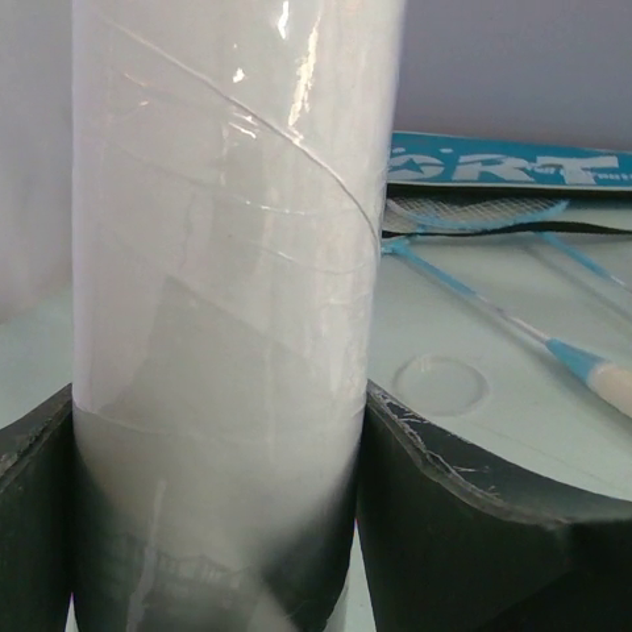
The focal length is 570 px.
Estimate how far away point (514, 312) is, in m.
0.491
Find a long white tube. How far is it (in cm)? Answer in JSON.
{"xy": [235, 92], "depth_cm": 7.9}
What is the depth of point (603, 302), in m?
0.477
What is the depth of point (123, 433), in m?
0.093
